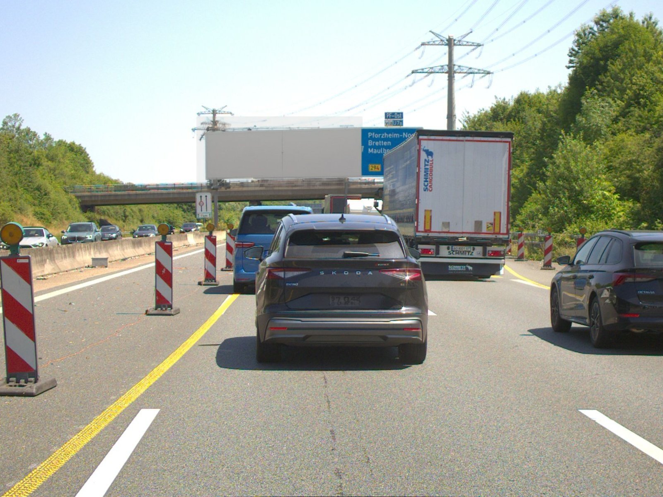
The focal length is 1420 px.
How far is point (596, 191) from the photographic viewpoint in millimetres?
65293

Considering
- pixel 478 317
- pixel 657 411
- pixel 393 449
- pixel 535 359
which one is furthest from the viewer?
pixel 478 317

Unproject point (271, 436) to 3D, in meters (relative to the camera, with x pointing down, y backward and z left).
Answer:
(1.34, -10.19, 0.43)

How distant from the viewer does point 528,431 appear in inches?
409

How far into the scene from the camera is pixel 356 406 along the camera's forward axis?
11782 millimetres

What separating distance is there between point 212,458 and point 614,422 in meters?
3.44

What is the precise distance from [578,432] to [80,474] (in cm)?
380

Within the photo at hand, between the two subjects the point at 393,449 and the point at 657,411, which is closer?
the point at 393,449

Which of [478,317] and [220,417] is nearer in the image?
[220,417]

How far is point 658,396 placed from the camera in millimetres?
12914

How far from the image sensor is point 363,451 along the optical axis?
30.9 ft

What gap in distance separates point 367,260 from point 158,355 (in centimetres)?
326

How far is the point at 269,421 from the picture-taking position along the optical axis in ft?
36.0

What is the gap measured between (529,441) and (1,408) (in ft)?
14.7

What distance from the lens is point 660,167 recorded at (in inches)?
2300

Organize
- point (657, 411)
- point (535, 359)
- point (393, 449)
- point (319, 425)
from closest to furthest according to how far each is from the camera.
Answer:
point (393, 449), point (319, 425), point (657, 411), point (535, 359)

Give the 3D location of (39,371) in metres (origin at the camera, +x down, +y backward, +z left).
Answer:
(1.07, -12.51, 2.57)

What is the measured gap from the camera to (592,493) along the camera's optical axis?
811cm

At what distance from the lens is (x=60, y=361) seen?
1525 centimetres

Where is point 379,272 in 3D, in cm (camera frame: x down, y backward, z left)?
(23, -1406, -48)

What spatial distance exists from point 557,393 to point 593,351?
4.61 metres

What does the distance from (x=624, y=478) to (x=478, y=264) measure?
29141mm

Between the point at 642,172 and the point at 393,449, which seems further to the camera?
the point at 642,172
